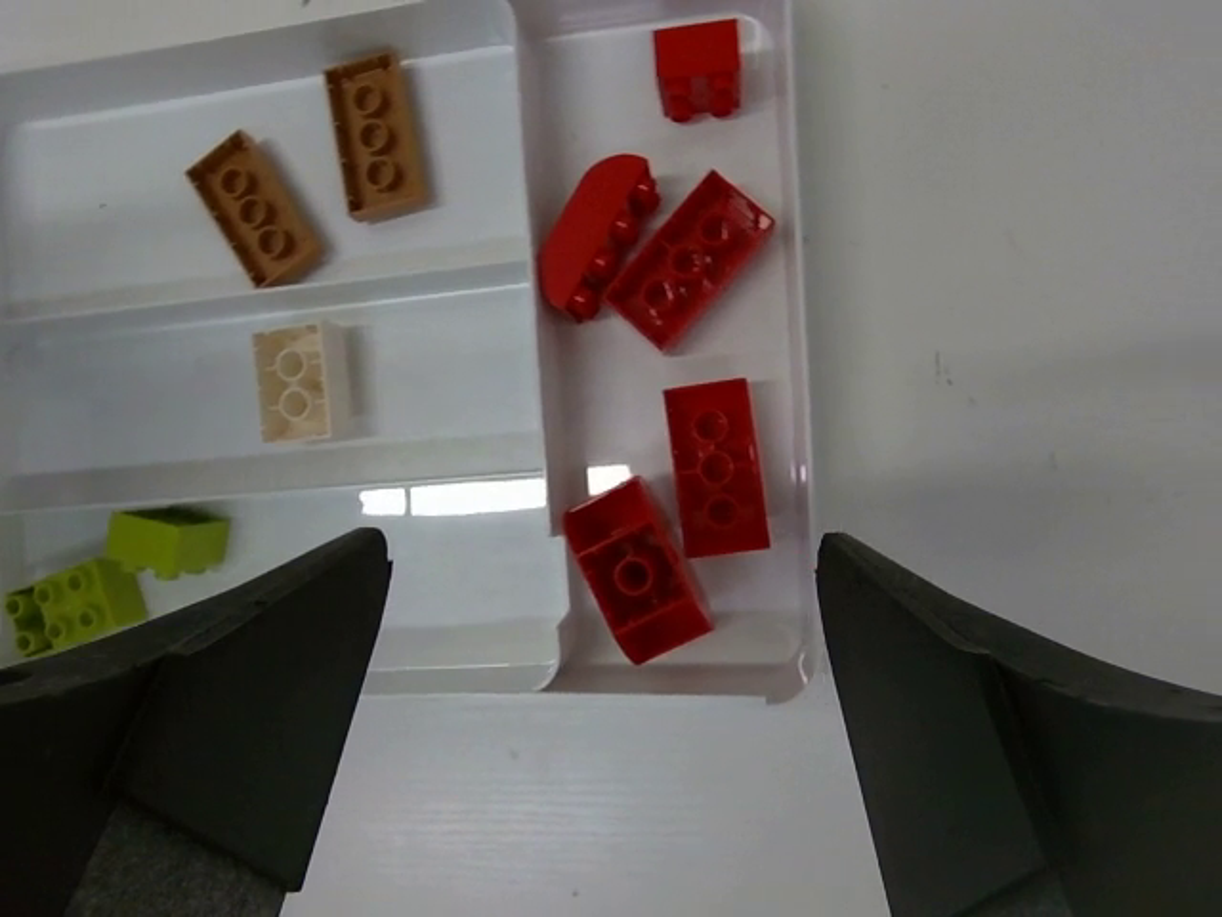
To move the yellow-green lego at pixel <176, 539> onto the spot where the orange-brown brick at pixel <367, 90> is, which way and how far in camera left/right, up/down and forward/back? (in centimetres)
7.1 cm to the right / 18.7 cm up / 1.6 cm forward

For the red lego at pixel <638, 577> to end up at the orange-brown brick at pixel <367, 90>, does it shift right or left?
left

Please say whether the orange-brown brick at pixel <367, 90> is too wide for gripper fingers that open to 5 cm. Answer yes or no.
no

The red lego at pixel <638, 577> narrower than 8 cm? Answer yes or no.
yes

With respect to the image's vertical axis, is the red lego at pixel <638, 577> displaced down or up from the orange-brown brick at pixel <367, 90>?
down

